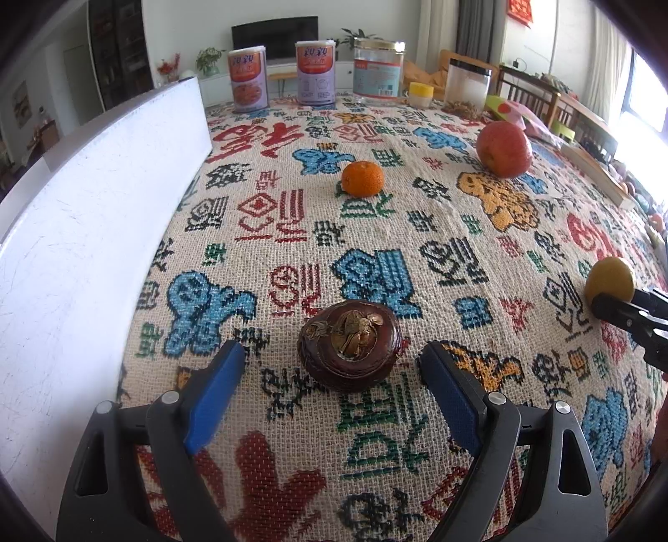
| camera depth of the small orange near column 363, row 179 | 18.0cm. |
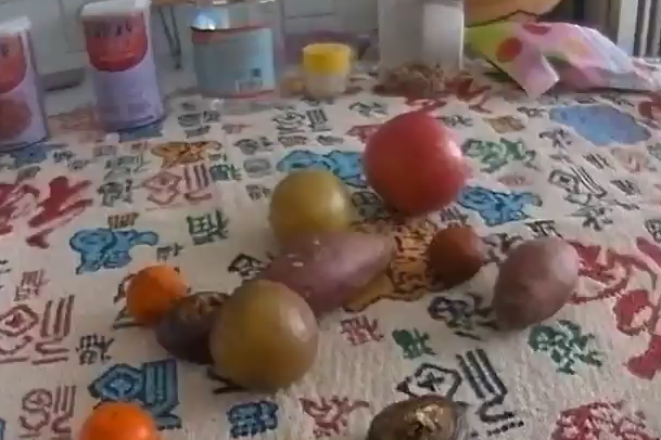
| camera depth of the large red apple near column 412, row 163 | 39.6cm. |
